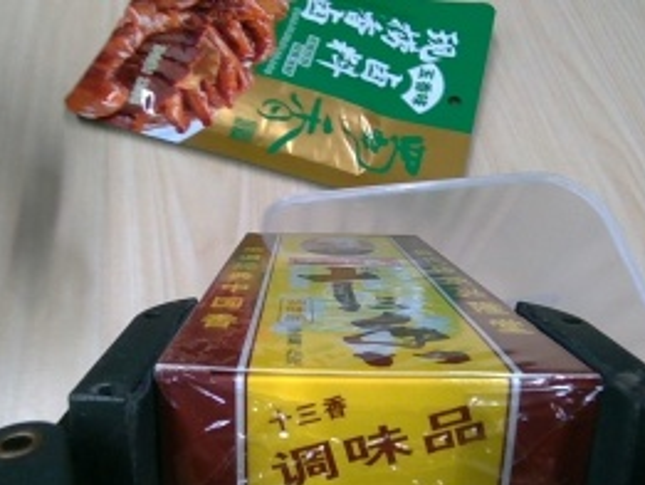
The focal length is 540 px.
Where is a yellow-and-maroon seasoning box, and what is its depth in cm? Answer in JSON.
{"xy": [371, 399], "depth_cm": 6.8}
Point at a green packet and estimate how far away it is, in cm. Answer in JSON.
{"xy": [322, 90], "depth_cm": 31.8}
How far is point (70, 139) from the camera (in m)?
0.303
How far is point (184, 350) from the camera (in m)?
0.075
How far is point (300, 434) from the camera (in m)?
0.069
